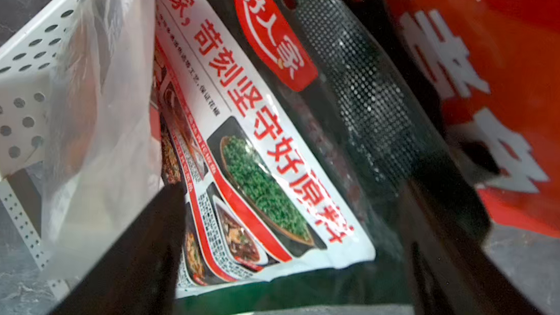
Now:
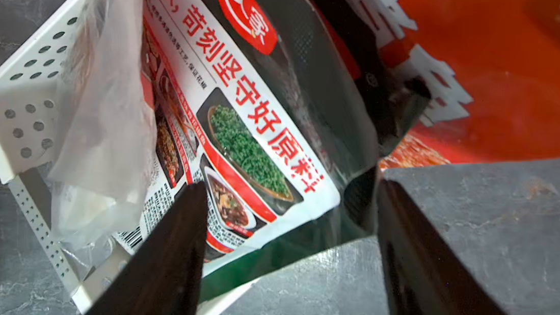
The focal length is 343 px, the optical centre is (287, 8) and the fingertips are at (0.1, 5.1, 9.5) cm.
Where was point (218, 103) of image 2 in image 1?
[233, 134]
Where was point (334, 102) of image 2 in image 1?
[374, 152]
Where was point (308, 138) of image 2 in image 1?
[337, 185]
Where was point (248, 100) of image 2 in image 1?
[268, 134]
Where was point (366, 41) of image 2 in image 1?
[423, 92]
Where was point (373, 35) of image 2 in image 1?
[432, 88]
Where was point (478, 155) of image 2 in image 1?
[538, 228]
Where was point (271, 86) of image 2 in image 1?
[296, 122]
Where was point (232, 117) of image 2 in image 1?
[248, 151]
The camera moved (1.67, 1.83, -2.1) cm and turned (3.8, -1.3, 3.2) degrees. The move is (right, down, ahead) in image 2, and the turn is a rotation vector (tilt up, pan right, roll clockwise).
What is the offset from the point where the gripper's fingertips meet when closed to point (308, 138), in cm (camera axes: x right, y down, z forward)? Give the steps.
Same point in image 1: (337, 185)
Lens distortion: small
With the camera's turn undone = (337, 185) rotated by (-3.8, 1.3, -3.2) degrees = (358, 212)
Shift in y = 212 − 138 = 74 px
Pixels from centre = 212 − 8 = 204 px
Depth = (focal length × move down − pixels from centre × move ahead) ÷ shift = (343 × 1.83 − 204 × (-2.1)) ÷ 74 = (627.69 − (-428.4)) ÷ 74 = 1056.09 ÷ 74 = 14.3 cm
Right of the camera ≈ 0.9 cm
Down from the camera ≈ 5.1 cm
Offset = (right, down, depth) − fingertips = (0.9, 5.1, 14.3) − (0.1, 5.1, 9.5) = (0.8, 0.0, 4.8) cm
Would the fingertips close on that exact spot? no
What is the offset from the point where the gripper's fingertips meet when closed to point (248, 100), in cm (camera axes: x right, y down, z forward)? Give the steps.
Same point in image 1: (268, 134)
Lens distortion: small
With the camera's turn undone = (268, 134) rotated by (-3.8, 1.3, -3.2) degrees = (283, 161)
Shift in y = 161 − 100 = 61 px
Pixels from centre = 161 − 8 = 153 px
Depth = (focal length × move down − pixels from centre × move ahead) ÷ shift = (343 × 1.83 − 153 × (-2.1)) ÷ 61 = (627.69 − (-321.3)) ÷ 61 = 948.99 ÷ 61 = 15.6 cm
Right of the camera ≈ -1.8 cm
Down from the camera ≈ 3.9 cm
Offset = (right, down, depth) − fingertips = (-1.8, 3.9, 15.6) − (0.1, 5.1, 9.5) = (-1.9, -1.2, 6.1) cm
Would the fingertips close on that exact spot? no
